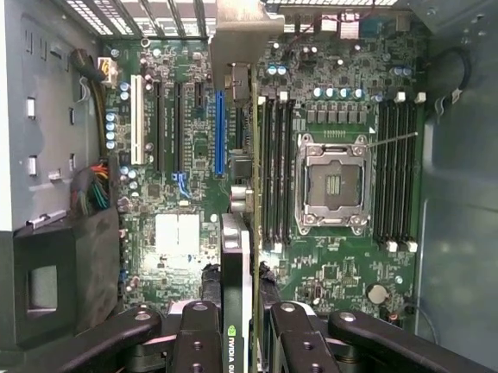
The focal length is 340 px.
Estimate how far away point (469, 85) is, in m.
0.284
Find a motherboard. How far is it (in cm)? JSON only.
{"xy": [341, 99], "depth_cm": 33.9}
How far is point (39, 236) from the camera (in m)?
0.215
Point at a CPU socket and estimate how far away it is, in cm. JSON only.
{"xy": [331, 172], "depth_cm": 34.3}
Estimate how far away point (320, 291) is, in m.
0.346
